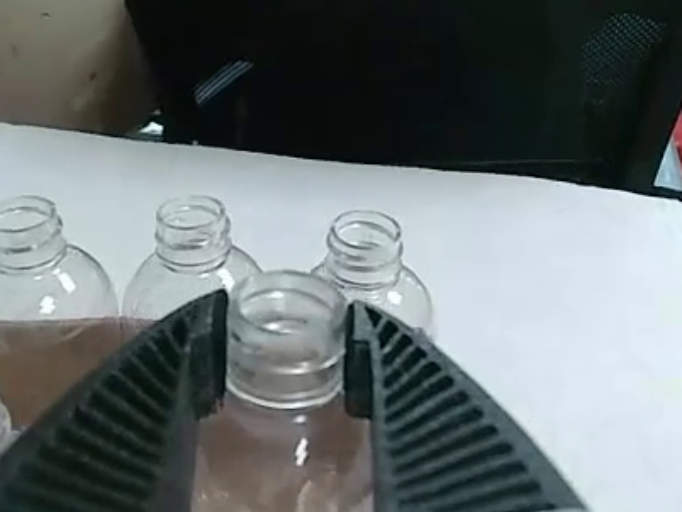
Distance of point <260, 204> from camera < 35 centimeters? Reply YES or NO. NO
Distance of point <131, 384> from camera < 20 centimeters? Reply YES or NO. YES
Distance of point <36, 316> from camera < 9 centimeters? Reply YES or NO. NO
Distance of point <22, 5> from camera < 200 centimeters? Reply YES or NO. YES
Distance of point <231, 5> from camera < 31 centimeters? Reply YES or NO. NO
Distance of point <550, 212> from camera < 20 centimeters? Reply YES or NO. NO
